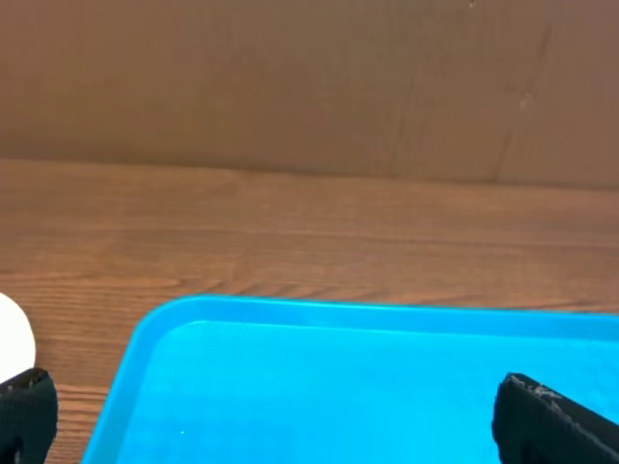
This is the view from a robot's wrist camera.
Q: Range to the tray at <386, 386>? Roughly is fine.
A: 31 cm
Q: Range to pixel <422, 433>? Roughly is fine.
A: 28 cm
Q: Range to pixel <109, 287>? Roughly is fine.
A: 38 cm
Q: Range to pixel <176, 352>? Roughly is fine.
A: 32 cm
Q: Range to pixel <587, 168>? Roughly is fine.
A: 65 cm
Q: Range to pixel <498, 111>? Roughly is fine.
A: 59 cm
